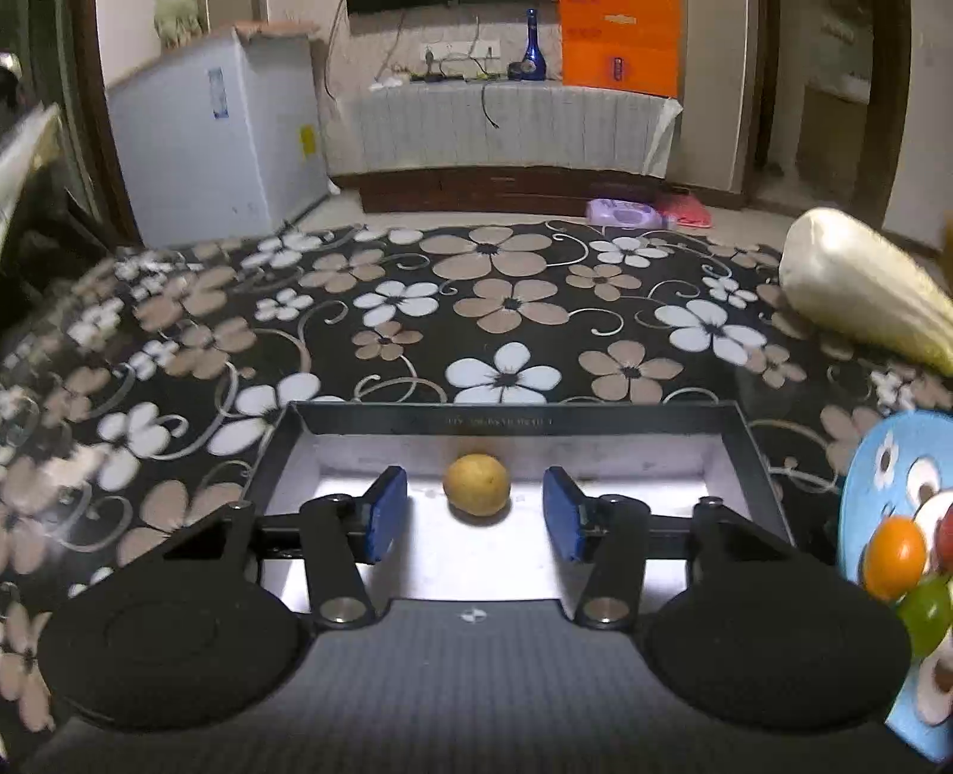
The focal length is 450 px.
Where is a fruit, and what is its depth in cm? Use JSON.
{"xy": [476, 493], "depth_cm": 15.1}
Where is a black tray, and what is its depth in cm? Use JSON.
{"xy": [744, 452], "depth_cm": 13.5}
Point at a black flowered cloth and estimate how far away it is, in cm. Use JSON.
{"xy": [488, 311], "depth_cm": 28.3}
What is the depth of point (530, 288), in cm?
30.1
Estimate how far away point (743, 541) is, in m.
0.07
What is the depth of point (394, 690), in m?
0.04
